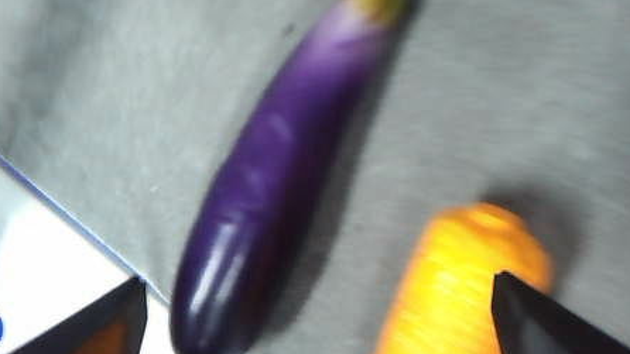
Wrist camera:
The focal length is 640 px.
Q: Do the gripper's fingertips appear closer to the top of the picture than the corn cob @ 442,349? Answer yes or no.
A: Yes.
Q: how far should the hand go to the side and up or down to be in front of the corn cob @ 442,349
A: Translate 4.1 cm right and 7.2 cm down.
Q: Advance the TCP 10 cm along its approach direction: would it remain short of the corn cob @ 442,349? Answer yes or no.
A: no
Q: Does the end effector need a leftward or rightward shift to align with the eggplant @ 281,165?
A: Left!
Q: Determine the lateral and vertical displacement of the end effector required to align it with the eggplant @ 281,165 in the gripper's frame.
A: The gripper should go 1.6 cm left and 3.0 cm down.
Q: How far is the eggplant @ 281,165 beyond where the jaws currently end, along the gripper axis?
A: The eggplant @ 281,165: 13.3 cm.
